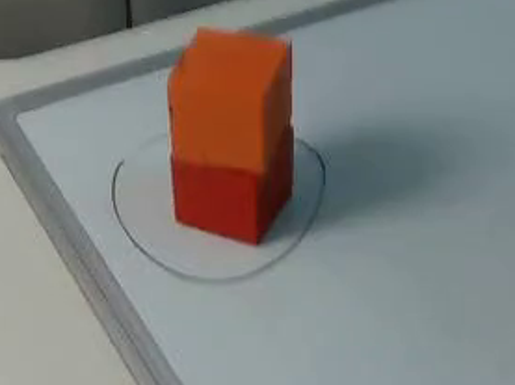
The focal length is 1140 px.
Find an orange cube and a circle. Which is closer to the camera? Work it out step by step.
Orange cube: pixel (231, 79), depth ~ 54.7 cm
Circle: pixel (194, 255), depth ~ 60.4 cm
Depths: 54.7 < 60.4
Closer to the camera: orange cube
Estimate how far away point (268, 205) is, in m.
0.601
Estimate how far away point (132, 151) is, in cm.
66.6
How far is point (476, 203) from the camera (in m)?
0.625
